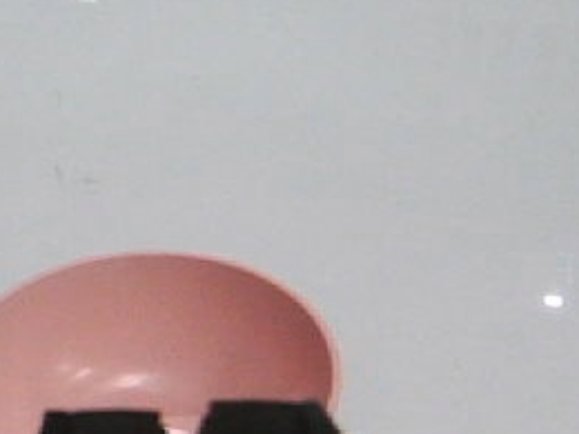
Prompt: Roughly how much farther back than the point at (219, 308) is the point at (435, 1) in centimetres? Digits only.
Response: 38.0

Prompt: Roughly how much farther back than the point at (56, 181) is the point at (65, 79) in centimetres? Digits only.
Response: 10.8

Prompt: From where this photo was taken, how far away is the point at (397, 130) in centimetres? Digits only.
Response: 63.2

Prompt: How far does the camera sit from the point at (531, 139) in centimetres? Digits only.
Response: 62.3

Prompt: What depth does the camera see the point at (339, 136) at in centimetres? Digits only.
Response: 62.4

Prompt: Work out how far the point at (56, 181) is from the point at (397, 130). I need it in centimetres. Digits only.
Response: 19.5

